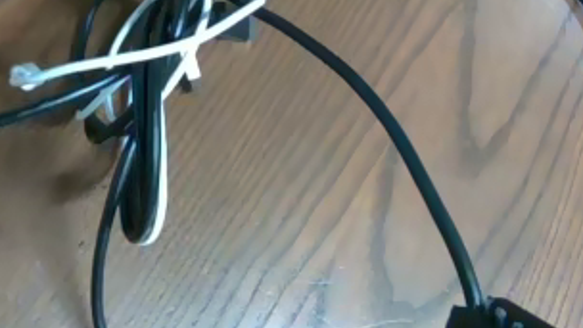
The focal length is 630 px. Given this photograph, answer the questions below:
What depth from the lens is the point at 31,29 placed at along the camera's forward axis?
26.5 cm

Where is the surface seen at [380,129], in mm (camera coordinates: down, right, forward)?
(-18, 44, 330)

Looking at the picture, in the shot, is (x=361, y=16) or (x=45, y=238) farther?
(x=361, y=16)

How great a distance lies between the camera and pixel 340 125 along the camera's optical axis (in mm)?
321

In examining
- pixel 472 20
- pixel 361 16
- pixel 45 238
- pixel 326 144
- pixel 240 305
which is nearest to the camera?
pixel 45 238

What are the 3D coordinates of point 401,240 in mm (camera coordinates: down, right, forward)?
(37, 53, 323)

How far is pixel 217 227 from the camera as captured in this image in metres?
0.28

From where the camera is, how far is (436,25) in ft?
1.17

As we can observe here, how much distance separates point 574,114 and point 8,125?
12.35 inches

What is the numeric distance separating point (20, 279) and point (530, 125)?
28.2 centimetres

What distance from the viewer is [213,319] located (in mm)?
277

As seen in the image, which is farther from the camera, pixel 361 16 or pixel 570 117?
pixel 570 117

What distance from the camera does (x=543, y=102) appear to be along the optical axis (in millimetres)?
379

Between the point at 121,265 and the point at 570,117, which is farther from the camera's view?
the point at 570,117

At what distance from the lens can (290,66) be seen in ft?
1.03

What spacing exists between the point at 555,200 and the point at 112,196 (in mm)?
245

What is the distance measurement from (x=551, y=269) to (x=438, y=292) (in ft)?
0.24

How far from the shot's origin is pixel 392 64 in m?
0.34

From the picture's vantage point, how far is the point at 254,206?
29.4 centimetres

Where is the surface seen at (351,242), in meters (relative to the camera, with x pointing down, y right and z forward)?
(0.037, 0.028, 0.311)

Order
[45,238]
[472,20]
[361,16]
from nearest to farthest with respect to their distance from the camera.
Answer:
[45,238]
[361,16]
[472,20]

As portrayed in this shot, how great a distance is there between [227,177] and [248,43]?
6.9 centimetres

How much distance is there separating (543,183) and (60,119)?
0.26 meters
